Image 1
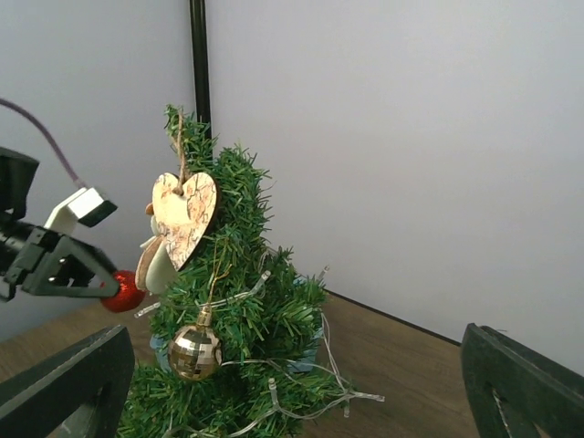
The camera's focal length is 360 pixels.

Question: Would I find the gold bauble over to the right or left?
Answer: left

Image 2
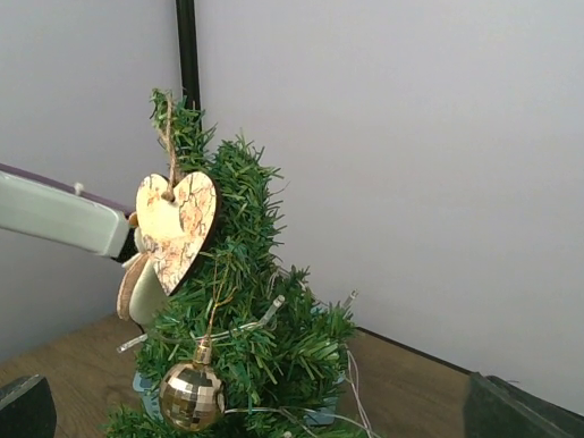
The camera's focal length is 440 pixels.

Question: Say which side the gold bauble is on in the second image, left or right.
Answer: left

